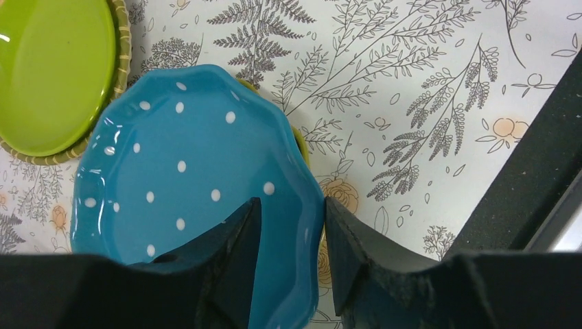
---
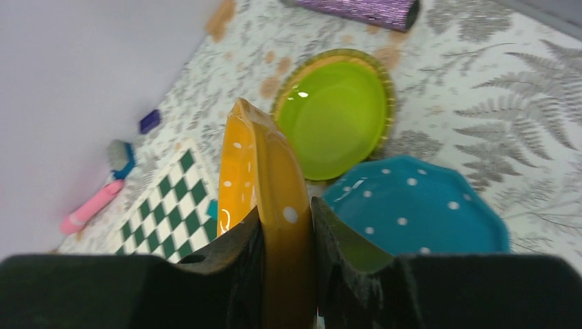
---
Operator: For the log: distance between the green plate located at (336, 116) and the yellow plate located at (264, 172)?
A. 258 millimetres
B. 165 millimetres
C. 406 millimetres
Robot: A
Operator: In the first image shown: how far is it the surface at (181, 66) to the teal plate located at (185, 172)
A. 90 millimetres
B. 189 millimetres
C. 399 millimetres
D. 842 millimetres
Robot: A
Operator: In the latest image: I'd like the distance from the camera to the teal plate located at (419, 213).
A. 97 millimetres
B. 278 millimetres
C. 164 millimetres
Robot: B
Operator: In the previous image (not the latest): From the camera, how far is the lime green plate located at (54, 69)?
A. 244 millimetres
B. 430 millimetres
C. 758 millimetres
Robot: A
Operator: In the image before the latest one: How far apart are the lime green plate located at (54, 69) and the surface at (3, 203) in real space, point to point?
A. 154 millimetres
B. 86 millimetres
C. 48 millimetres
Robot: A
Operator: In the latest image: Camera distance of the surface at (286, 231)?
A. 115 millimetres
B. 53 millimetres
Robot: A
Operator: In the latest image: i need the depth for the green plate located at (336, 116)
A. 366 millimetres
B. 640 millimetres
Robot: A
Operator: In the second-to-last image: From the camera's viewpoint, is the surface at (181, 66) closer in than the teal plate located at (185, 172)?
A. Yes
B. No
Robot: B
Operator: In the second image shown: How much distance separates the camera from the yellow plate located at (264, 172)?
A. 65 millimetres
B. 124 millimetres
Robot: B
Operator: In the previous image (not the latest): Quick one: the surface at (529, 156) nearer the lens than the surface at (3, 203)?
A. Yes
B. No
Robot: A
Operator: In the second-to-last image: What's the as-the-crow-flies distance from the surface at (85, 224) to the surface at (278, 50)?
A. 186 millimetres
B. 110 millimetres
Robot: A
